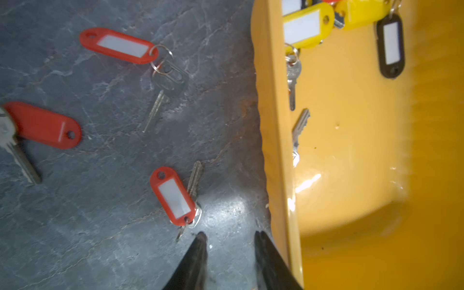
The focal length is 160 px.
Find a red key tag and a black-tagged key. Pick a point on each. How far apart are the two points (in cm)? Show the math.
Red key tag: at (177, 203), depth ≈ 13.1 cm
Black-tagged key: at (389, 27), depth ≈ 13.4 cm
Difference in the image plane ≈ 22.0 cm
Depth difference = 13.4 - 13.1 = 0.3 cm
Straight-line distance = √(difference in the image plane² + depth difference²) = √(22.0² + 0.3²) = 22.0 cm
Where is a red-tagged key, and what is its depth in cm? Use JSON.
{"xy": [104, 40], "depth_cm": 10.8}
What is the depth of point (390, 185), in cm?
16.0
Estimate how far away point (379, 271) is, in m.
0.142
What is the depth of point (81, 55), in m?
0.114
